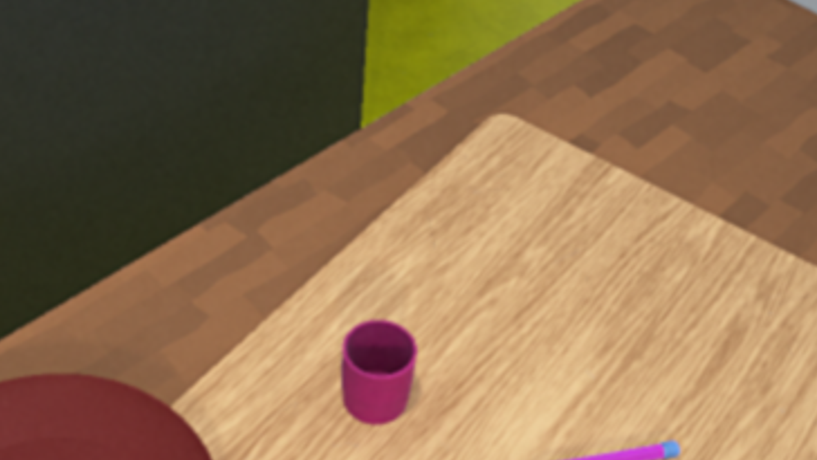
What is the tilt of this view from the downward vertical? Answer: Approximately 45 degrees.
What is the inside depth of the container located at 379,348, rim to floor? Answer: Approximately 0.04 metres.
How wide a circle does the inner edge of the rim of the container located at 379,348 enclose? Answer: Approximately 0.03 metres.
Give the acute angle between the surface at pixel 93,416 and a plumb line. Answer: Approximately 62 degrees.
